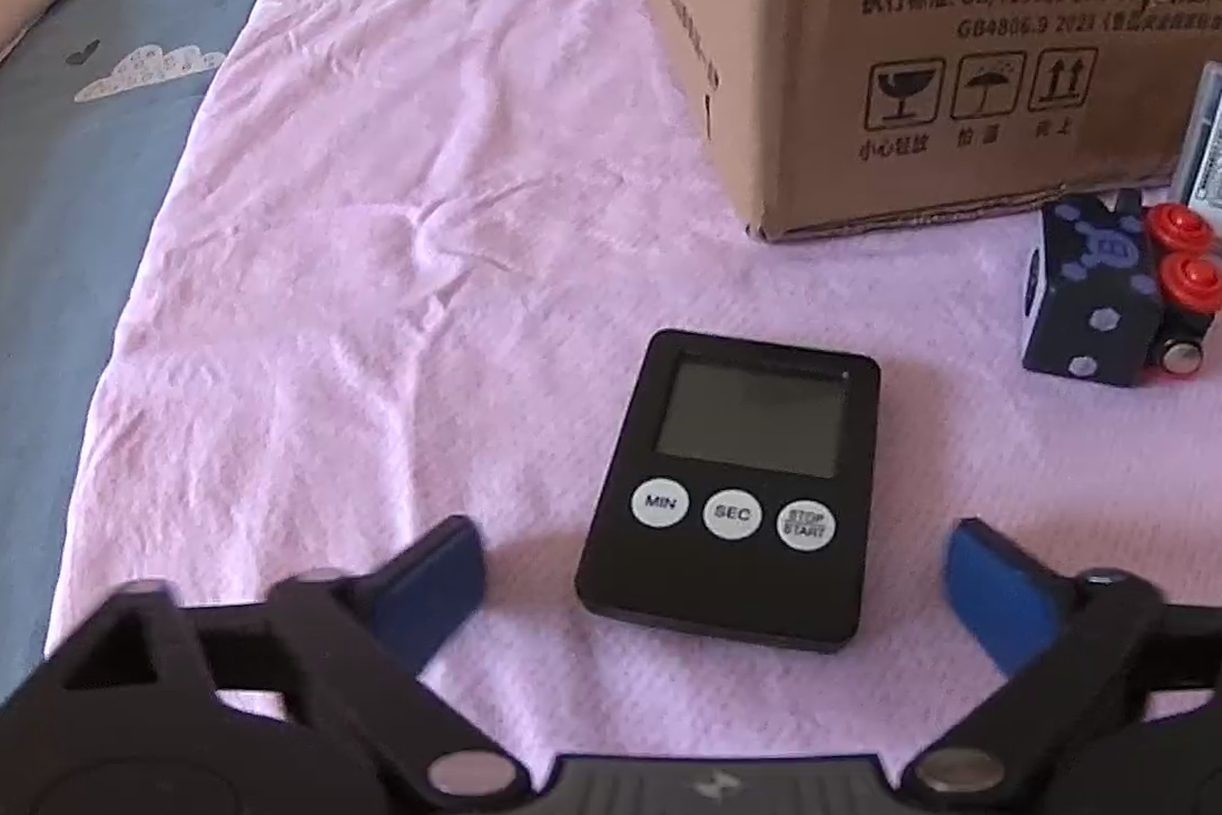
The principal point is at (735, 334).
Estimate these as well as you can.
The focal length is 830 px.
Operator: Relative to the camera, what is the 3D location of the black timer? Give three values in inches along the axes x forward, y left, z up.
Robot: (6.1, -0.1, -1.4)
